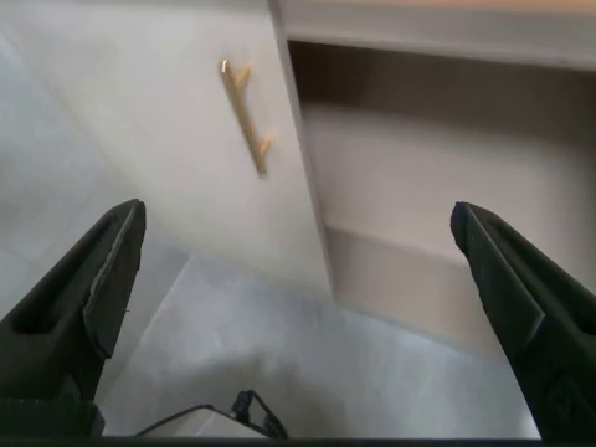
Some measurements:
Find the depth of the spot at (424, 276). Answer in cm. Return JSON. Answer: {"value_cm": 84.8}
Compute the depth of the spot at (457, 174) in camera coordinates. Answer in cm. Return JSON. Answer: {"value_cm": 59.7}
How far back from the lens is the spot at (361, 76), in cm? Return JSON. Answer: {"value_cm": 69.8}
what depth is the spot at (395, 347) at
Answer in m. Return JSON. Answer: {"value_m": 0.910}
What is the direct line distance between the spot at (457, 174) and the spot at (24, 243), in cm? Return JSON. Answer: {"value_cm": 70.0}
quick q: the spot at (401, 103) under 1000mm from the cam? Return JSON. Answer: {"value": true}
